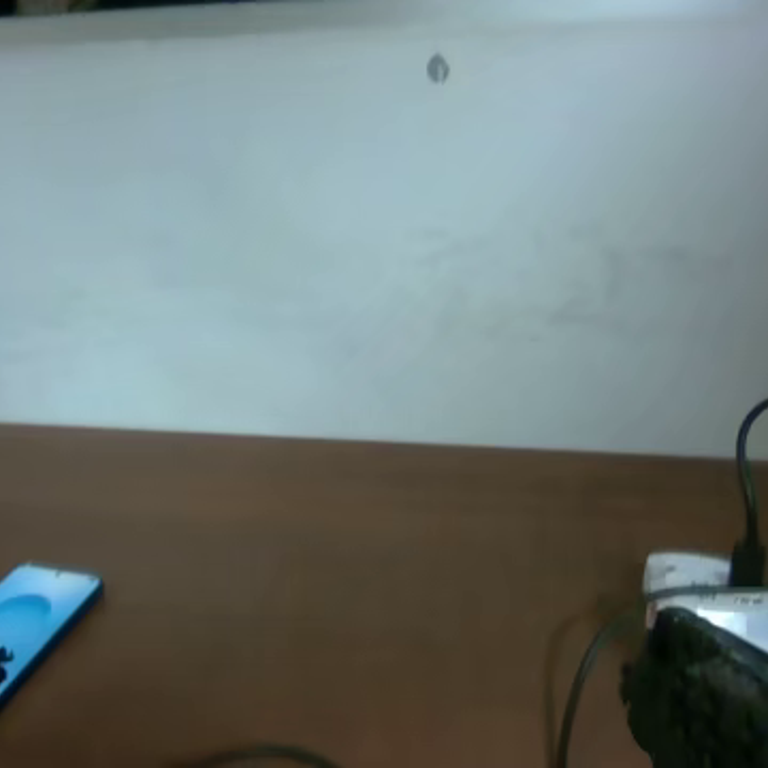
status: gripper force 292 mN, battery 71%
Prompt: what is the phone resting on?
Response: the phone is resting on a brown wooden surface.

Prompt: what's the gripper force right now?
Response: the gripper force is 292 mN.

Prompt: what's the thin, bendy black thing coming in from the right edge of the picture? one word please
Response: cable

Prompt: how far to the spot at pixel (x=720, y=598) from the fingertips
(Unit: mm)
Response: It measures 369 millimetres.

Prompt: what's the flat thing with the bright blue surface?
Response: a smartphone

